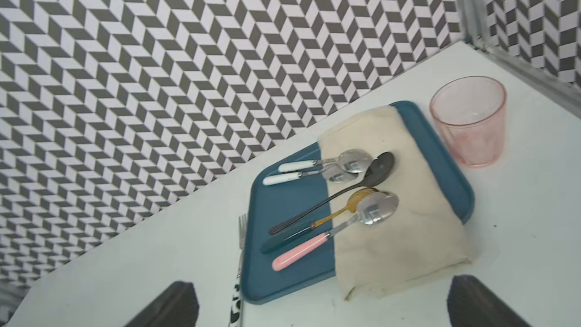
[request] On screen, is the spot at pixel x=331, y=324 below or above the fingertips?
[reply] below
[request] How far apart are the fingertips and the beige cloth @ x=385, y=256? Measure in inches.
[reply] 9.2 in
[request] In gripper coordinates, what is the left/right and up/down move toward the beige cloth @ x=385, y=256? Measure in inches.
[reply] 3.4 in right / 6.3 in down
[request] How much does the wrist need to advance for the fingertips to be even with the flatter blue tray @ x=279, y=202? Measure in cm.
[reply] 29.7 cm
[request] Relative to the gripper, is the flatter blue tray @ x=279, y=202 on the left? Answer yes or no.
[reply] yes
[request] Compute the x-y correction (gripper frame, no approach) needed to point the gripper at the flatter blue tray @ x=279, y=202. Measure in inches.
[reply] 1.4 in left / 8.8 in down
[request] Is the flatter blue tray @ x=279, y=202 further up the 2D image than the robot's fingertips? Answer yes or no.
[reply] yes
